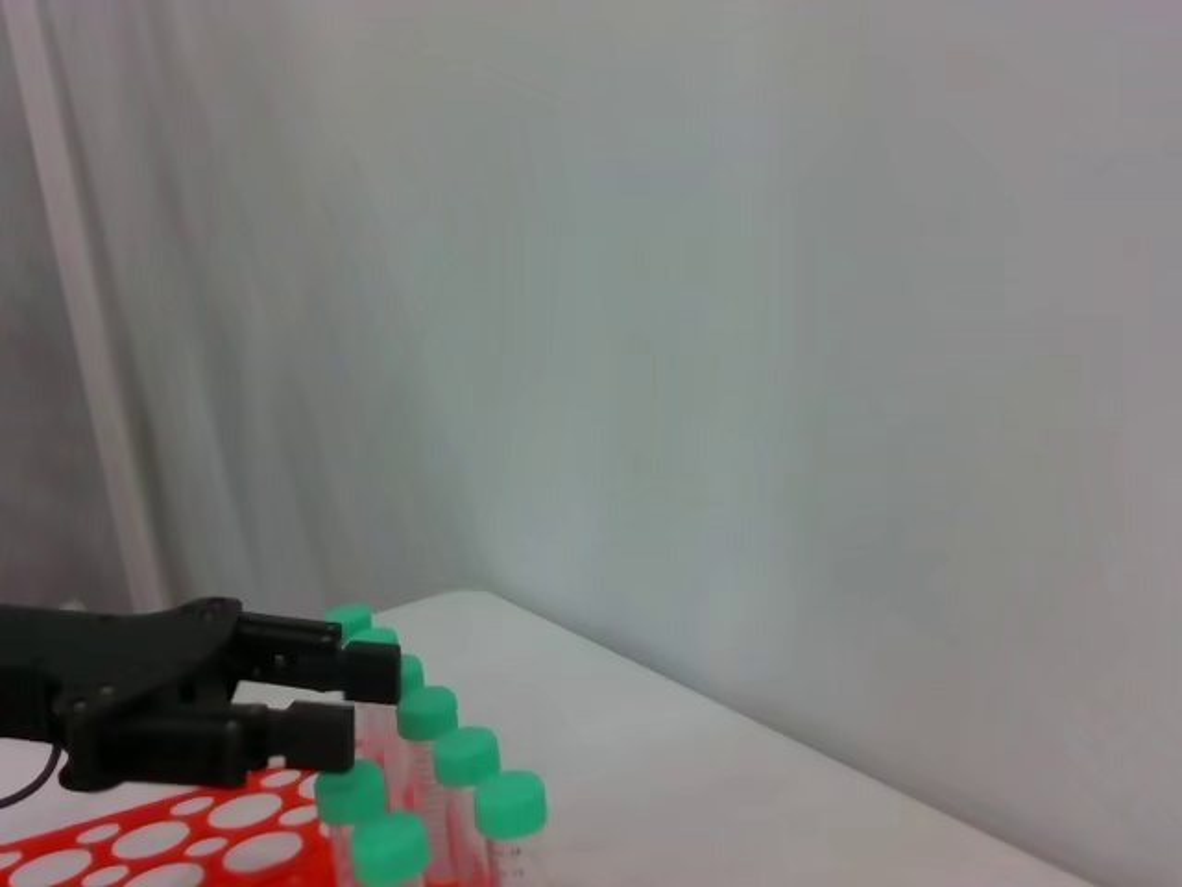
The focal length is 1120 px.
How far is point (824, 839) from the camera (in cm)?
48.8
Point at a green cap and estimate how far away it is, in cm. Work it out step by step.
Location: (427, 710)
Opposite edges: (398, 714), (457, 714)
Size in pixels = 457 - 398 = 59 px
Actual size ~ 2.0 cm
Distance from the camera = focal length * actual size / size in pixels = 1120 * 2.0 / 59 = 38.0 cm
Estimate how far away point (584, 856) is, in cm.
48.8
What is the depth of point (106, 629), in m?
0.336
